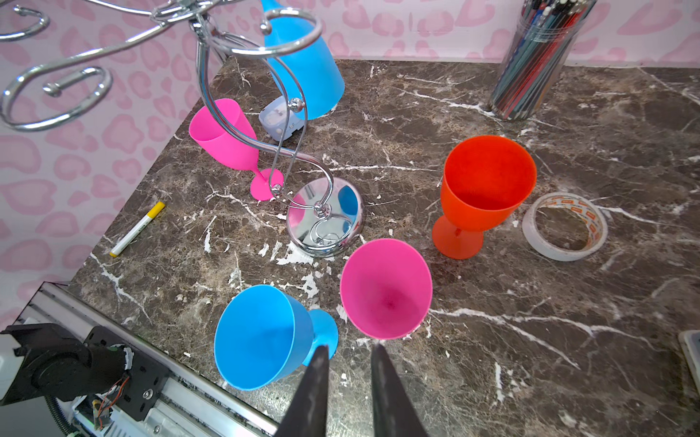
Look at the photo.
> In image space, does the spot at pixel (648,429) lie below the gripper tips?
Yes.
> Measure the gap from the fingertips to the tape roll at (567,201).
Distance is 42.6 cm.
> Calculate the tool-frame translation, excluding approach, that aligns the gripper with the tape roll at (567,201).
The in-plane displacement from the gripper axis to the tape roll at (567,201) amounts to 32.7 cm to the right and 5.2 cm down.
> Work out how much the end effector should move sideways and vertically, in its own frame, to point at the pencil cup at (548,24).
It's 26.5 cm to the right and 15.6 cm up.
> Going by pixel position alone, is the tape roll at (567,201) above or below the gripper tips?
In the image, the tape roll at (567,201) is above the gripper tips.
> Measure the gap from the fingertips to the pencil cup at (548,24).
Distance is 44.9 cm.
